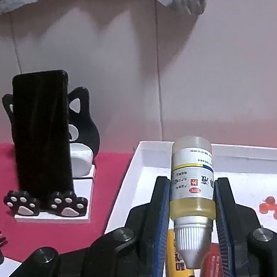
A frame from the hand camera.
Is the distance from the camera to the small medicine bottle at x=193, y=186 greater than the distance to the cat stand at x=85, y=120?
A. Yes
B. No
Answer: B. No
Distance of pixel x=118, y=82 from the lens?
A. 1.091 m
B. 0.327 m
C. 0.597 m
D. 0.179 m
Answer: B. 0.327 m
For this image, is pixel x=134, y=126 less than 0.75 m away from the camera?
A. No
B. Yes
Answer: B. Yes
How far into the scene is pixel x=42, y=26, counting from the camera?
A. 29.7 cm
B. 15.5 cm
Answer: A. 29.7 cm
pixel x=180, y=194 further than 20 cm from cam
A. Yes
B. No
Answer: B. No
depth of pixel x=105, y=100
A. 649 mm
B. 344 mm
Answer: B. 344 mm
